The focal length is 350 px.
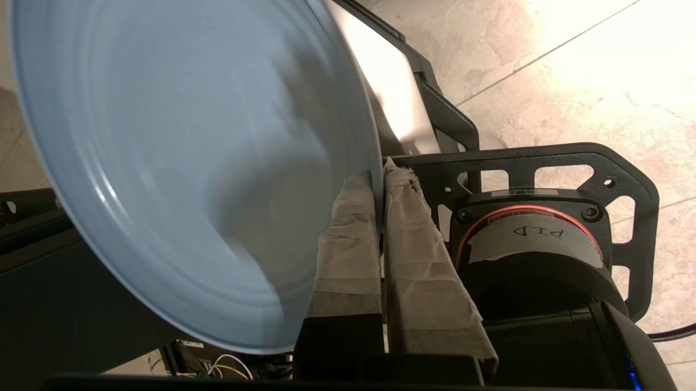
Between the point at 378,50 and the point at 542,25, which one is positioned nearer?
the point at 378,50

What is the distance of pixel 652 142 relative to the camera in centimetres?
57.0

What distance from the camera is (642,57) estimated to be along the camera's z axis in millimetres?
533

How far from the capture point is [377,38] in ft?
1.430

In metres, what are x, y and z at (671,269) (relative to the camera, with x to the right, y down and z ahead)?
(0.593, 0.136, 0.639)

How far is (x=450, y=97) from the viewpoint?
655 mm

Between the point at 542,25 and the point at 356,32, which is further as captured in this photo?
the point at 542,25

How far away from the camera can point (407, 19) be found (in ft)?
2.073

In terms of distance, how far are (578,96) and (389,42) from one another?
364 mm

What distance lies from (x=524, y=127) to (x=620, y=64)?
0.162 meters

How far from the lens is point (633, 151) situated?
58.5cm

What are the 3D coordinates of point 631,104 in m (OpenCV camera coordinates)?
(0.454, -0.147, 0.561)

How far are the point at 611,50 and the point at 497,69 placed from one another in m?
0.166

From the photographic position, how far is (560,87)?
1.925 feet

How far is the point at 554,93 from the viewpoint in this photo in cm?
59.3

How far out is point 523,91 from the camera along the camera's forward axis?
60.9cm

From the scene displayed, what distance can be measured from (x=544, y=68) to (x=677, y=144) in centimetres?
24.2

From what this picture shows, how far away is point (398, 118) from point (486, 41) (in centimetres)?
27.8

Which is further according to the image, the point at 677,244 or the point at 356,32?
the point at 677,244

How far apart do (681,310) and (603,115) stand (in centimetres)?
42.2

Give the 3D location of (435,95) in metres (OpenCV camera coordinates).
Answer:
(0.110, -0.129, 0.453)
